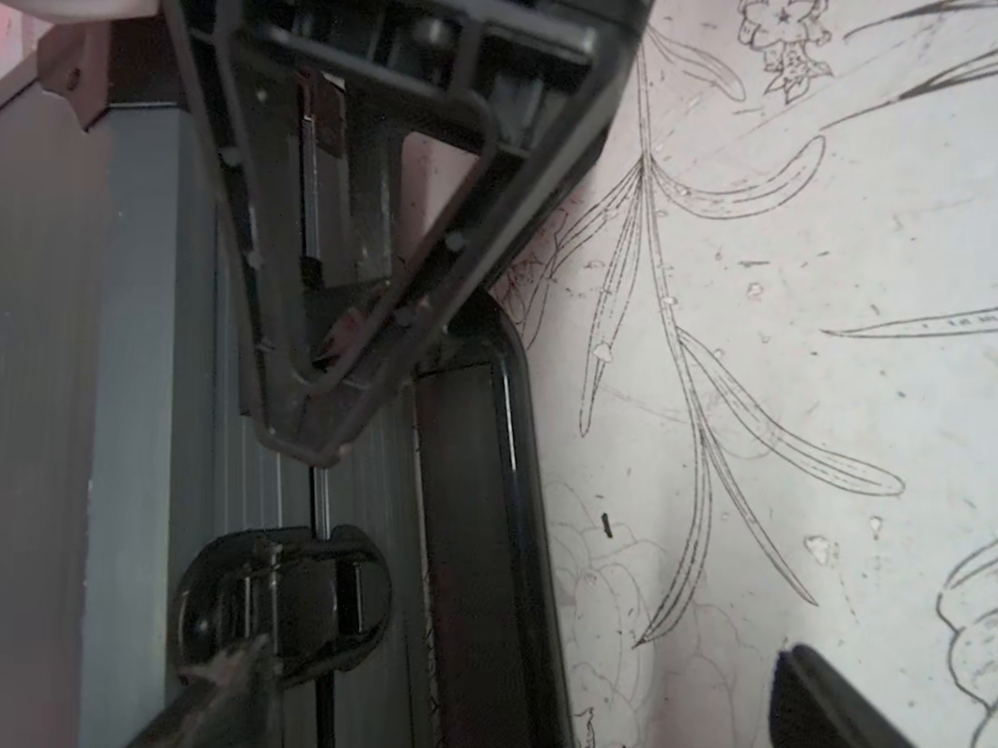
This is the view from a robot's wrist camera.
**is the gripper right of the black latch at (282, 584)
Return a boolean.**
true

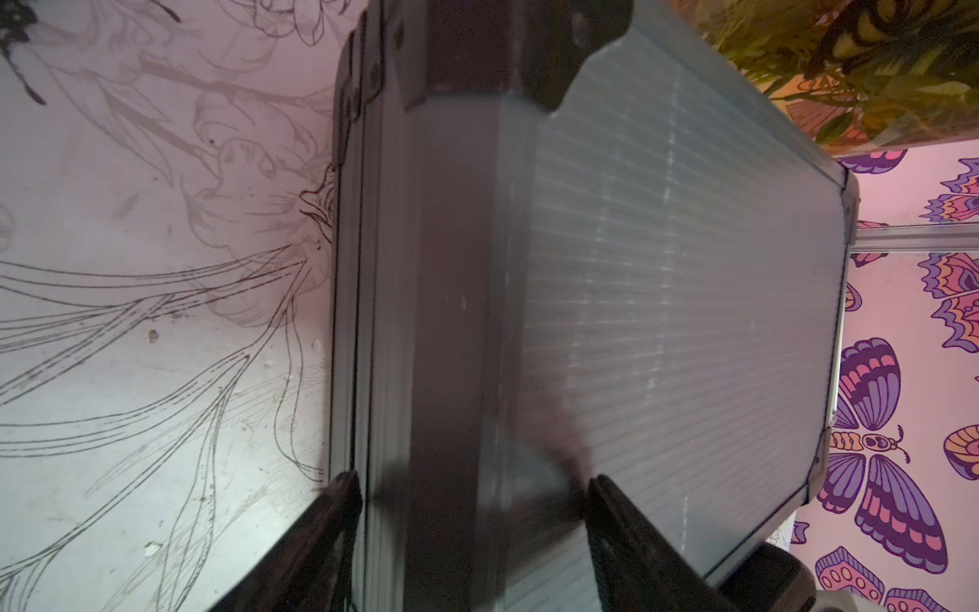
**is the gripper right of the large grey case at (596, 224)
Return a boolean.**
false

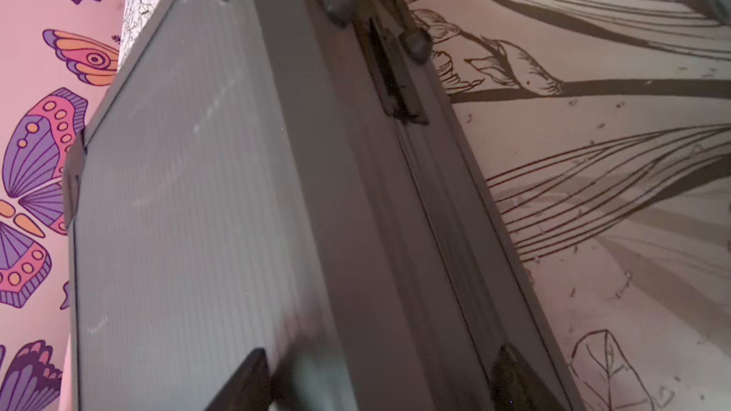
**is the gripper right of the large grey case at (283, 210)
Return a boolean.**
true

